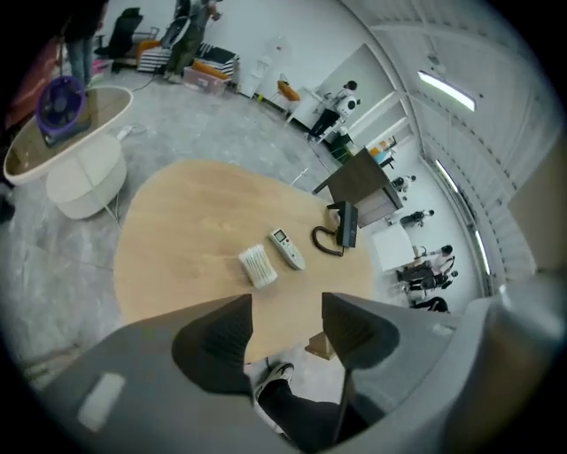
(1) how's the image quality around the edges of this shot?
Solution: the edges are dark and blurry, with strong fisheye distortion.
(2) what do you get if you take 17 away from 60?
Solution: it's 43
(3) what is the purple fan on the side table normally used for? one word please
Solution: cooling
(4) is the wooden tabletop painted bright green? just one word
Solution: no
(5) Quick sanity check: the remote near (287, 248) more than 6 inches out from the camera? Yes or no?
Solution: Yes.
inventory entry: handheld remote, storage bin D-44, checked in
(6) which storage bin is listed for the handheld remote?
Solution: the remote is listed in storage bin D-44.
